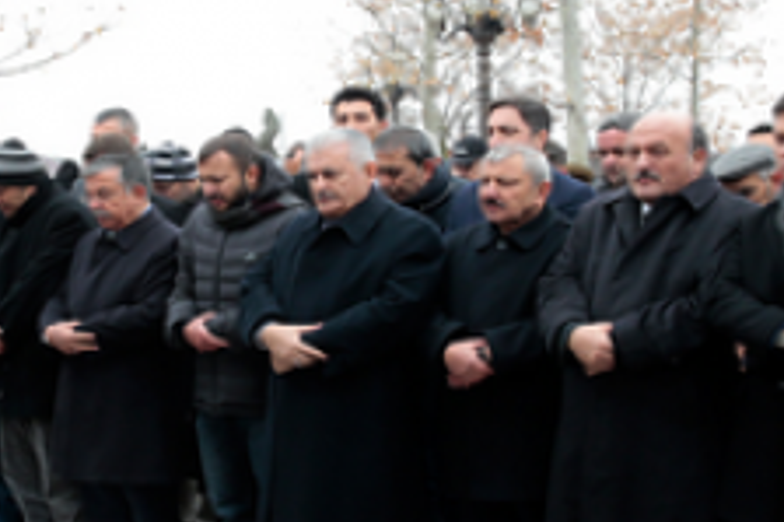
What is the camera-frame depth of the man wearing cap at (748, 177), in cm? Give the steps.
Edge pixels: (710, 169), (776, 169)
Real size across the line of sight: about 26.7 cm
Size in pixels = 776 - 710 = 66 px
Focal length: about 1600 px
Distance from the camera = focal length * real size / size in pixels = 1600 * 26.7 / 66 = 647.3 cm
